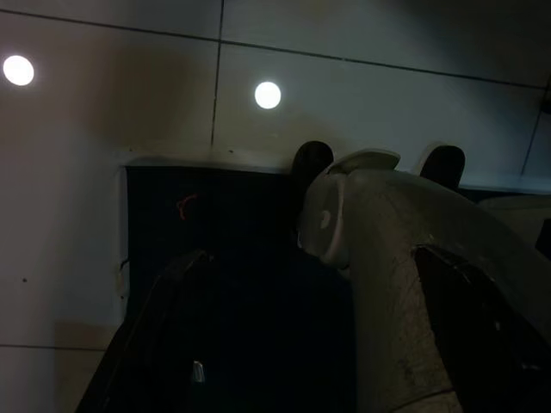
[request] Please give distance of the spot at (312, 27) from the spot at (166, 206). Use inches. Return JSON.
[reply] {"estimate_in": 14.9}
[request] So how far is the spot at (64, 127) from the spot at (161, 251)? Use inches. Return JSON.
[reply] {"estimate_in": 10.0}
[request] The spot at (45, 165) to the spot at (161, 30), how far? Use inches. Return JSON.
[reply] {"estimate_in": 11.3}
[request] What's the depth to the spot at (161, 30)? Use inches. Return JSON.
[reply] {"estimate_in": 21.6}
